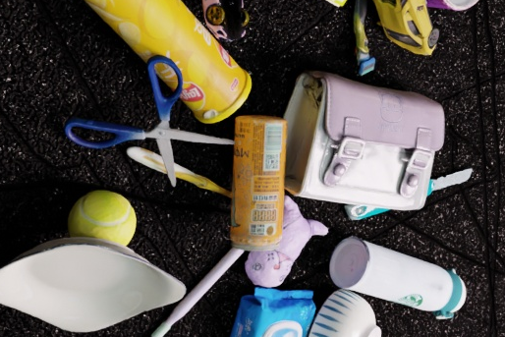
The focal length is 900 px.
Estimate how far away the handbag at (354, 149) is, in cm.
107.5
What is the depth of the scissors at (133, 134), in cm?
90.1
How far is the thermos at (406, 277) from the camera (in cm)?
121.2
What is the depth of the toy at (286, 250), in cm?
107.8
